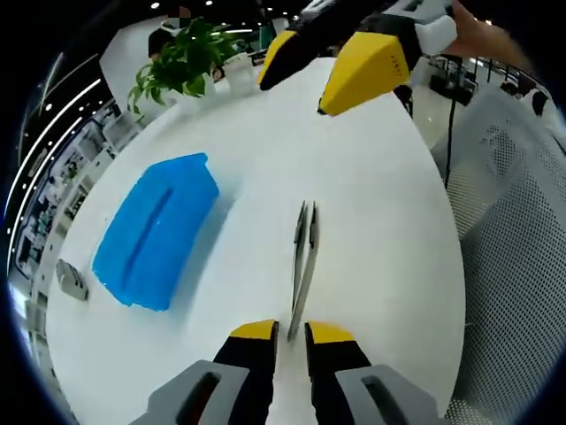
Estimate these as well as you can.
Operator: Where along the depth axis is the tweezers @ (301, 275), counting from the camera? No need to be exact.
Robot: 142 mm
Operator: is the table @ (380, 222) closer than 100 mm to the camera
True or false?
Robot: false
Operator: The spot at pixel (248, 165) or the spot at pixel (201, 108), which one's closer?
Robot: the spot at pixel (248, 165)
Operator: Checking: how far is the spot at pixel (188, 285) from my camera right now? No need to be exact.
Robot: 150 mm
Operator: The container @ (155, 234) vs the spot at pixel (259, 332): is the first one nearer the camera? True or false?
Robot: false
